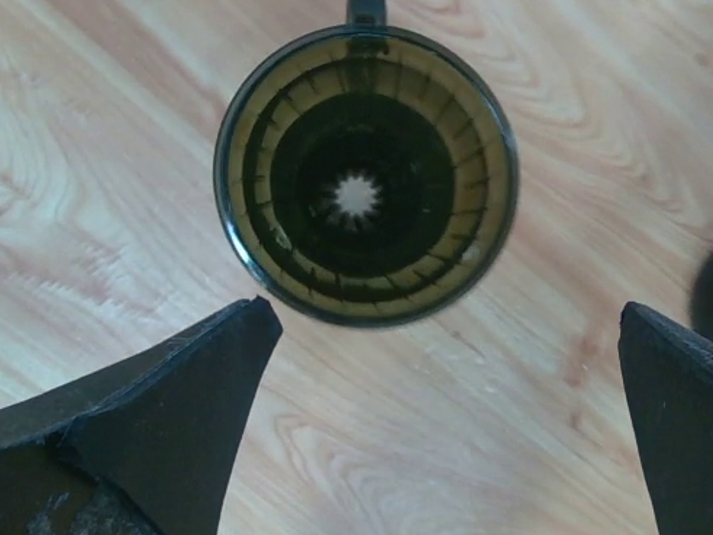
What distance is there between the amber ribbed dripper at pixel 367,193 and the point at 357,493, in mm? Roughly 141 millimetres.
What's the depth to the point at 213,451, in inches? The camera is 4.9 inches from the point at 213,451.
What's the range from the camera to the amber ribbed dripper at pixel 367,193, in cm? Roughly 29.7 centimetres.
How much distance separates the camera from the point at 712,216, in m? 0.313 metres or so.
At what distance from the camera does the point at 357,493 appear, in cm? It's about 30.2 centimetres away.
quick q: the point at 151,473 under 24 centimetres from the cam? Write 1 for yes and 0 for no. 1
